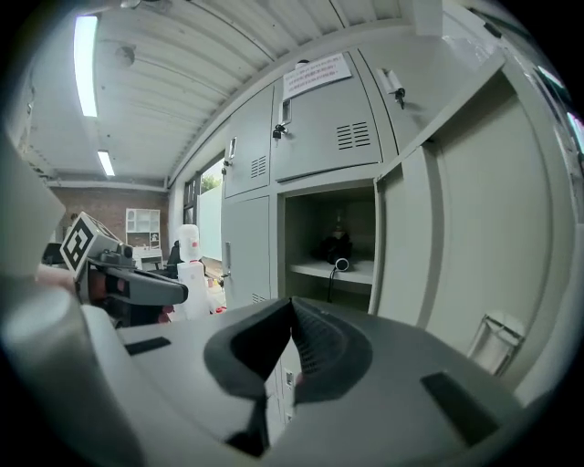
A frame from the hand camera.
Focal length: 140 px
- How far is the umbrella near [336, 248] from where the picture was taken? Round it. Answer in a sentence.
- The umbrella near [336, 248] sits 40 cm from the camera.
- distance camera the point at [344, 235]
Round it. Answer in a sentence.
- The distance from the camera to the point at [344, 235] is 59 cm.
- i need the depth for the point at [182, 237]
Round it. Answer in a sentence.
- The point at [182, 237] appears at a camera distance of 145 cm.
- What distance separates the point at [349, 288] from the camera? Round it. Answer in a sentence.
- The photo places the point at [349, 288] at a depth of 63 cm.
